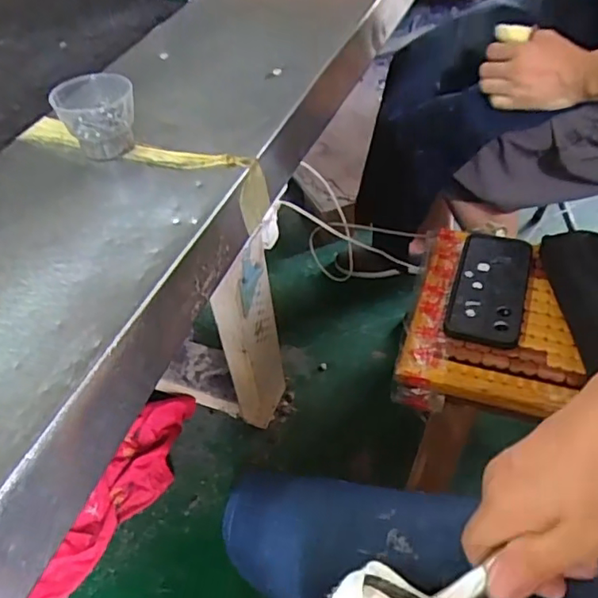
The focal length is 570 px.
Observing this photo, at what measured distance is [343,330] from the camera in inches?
50.37

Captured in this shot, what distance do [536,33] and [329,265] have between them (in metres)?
0.74

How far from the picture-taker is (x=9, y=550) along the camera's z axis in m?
0.29

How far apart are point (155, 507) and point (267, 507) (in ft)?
2.16

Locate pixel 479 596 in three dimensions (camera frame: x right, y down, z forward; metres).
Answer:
(0.099, 0.163, 0.313)

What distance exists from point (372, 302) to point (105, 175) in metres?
0.93

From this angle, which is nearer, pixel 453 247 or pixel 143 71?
pixel 143 71

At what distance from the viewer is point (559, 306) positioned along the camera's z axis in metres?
0.65

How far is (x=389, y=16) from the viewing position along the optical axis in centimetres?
85.8

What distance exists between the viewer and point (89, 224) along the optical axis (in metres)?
0.42

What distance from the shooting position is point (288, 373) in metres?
1.18

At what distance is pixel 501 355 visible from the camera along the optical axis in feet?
1.99

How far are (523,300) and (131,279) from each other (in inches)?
17.88

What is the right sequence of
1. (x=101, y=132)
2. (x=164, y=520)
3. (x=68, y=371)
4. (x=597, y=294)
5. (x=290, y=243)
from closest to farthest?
(x=68, y=371)
(x=101, y=132)
(x=597, y=294)
(x=164, y=520)
(x=290, y=243)

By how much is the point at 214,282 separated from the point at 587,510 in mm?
275

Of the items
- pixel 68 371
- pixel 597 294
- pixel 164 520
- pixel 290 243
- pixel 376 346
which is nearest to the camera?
pixel 68 371

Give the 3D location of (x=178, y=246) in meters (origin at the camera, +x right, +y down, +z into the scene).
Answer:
(-0.082, -0.036, 0.390)

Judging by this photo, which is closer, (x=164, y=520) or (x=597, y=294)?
(x=597, y=294)

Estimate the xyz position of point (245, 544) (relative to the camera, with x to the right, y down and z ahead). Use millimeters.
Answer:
(-40, 185, 430)

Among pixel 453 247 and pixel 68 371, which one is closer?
pixel 68 371

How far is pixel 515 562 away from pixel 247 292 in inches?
21.92

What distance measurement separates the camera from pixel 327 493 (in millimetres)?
437

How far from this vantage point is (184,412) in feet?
3.53
